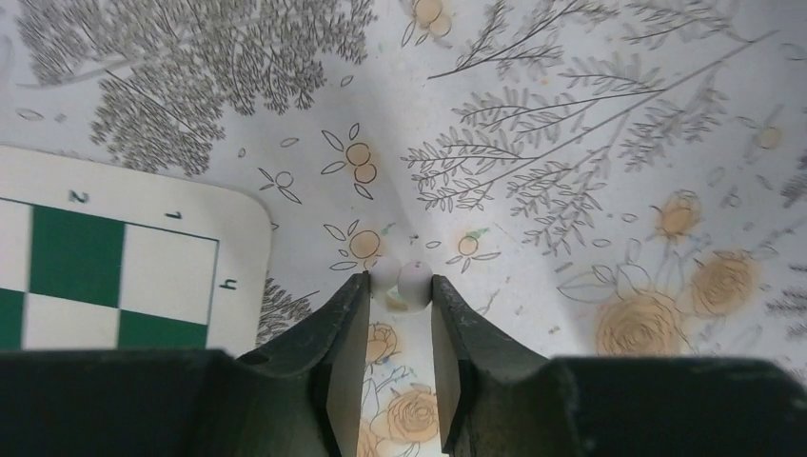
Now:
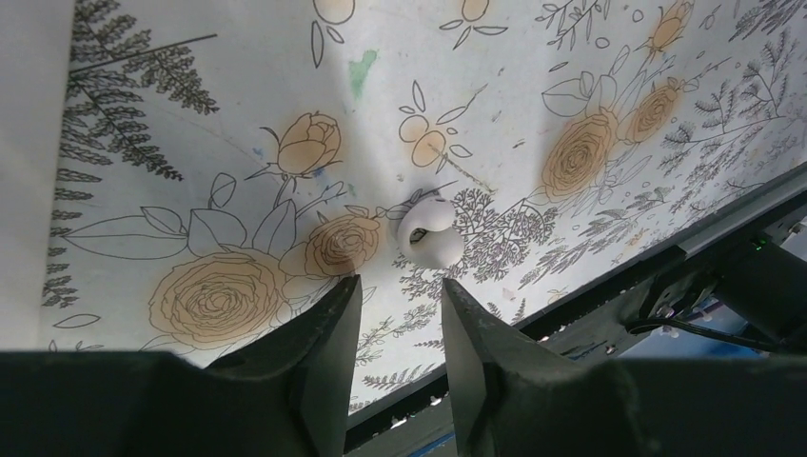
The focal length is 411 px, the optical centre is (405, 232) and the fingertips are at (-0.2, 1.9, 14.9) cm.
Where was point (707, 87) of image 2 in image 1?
[793, 250]
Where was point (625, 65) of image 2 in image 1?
[643, 253]
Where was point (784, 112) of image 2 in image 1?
out of view
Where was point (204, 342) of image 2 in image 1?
out of view
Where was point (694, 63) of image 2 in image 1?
[744, 234]
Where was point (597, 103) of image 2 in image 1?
[628, 286]
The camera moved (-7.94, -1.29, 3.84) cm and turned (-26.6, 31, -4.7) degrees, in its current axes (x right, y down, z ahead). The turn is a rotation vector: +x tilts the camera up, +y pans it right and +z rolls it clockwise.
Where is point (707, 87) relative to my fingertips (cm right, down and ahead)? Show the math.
Match in image 1: (793, 250)
Lens distortion: small
Corrected for the turn = (793, 250) rotated by (26.6, -31, 4.7) degrees = (510, 85)
Disparity in x = 510 - 707 = -197 px
Pixels from centre = 510 - 405 = 105 px
Depth = (focal length * move right - pixels from centre * move ahead) / disparity = (411 * (-7.94) - 105 * 3.84) / (-197) = (-3263.34 - 403.2) / (-197) = -3666.54 / (-197) = 18.6 cm
Right of the camera ≈ 13.9 cm
Down from the camera ≈ -6.7 cm
Offset = (right, down, depth) - fingertips = (13.9, -6.7, 18.6) - (-0.2, 1.9, 14.9) = (14.1, -8.6, 3.7) cm
Between the fingers? no
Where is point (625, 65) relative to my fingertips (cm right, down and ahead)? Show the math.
Match in image 1: (643, 253)
Lens distortion: small
Corrected for the turn = (643, 253) rotated by (26.6, -31, 4.7) degrees = (408, 69)
Disparity in x = 408 - 625 = -217 px
Pixels from centre = 408 - 405 = 3 px
Depth = (focal length * move right - pixels from centre * move ahead) / disparity = (411 * (-7.94) - 3 * 3.84) / (-217) = (-3263.34 - 11.52) / (-217) = -3274.86 / (-217) = 15.1 cm
Right of the camera = (x - centre x) * depth / focal length = (625 - 405) * 15.1 / 411 = 8.1 cm
Down from the camera = (y - centre y) * depth / focal length = (65 - 232) * 15.1 / 411 = -6.1 cm
Offset = (right, down, depth) - fingertips = (8.1, -6.1, 15.1) - (-0.2, 1.9, 14.9) = (8.3, -8.0, 0.2) cm
Between the fingers? no
